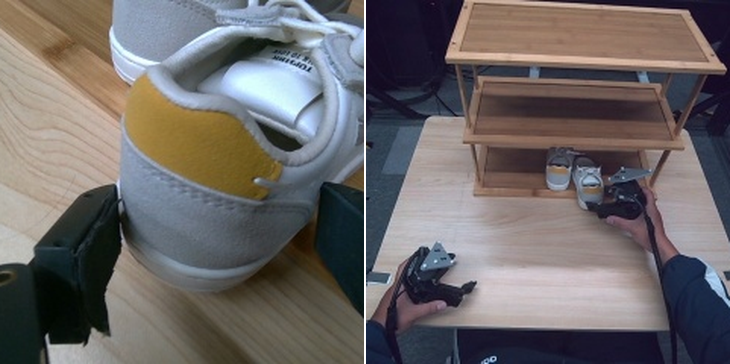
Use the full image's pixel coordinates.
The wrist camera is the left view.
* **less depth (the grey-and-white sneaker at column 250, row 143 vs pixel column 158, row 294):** the grey-and-white sneaker at column 250, row 143
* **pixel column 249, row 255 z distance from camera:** 86 mm
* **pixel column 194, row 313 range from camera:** 125 mm
